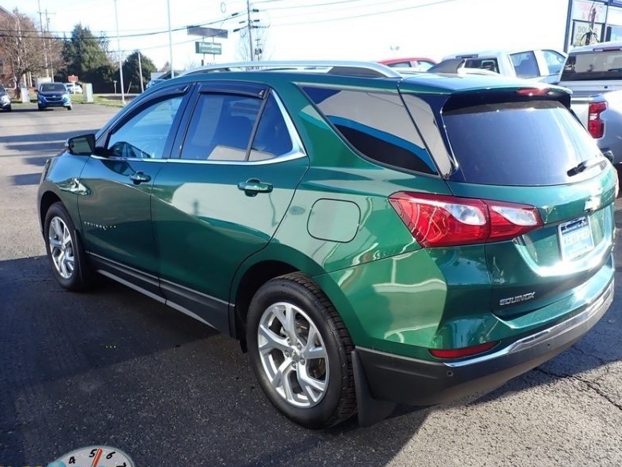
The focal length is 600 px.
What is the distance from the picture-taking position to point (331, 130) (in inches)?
118

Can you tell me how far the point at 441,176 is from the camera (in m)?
2.60

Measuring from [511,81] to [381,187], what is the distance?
3.60ft

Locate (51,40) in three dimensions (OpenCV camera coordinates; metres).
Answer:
(-23.69, -17.64, 55.57)

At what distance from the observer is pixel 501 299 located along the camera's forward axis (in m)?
2.59

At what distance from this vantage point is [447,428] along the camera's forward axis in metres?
3.17

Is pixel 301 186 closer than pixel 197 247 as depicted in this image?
Yes

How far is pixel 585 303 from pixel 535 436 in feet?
2.39

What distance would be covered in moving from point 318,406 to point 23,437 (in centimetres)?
153

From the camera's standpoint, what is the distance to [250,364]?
3929mm

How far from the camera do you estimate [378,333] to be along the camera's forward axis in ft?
8.83

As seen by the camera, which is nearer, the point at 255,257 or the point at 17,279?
the point at 255,257

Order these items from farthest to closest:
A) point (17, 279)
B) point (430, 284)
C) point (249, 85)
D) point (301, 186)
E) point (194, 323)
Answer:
point (17, 279), point (194, 323), point (249, 85), point (301, 186), point (430, 284)

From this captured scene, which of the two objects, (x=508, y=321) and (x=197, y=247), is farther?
(x=197, y=247)

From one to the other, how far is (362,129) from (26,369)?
2.66 m

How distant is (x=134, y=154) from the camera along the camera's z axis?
4.37 meters

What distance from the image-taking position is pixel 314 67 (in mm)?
3357

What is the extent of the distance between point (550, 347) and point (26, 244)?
5.94 metres

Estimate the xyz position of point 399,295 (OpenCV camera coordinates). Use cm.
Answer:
(38, 27, 260)

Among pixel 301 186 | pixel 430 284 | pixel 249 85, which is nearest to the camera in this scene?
pixel 430 284

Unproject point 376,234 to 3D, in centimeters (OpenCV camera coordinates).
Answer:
(29, 0, 266)

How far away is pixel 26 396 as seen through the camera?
11.7 feet

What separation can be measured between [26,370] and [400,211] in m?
2.72
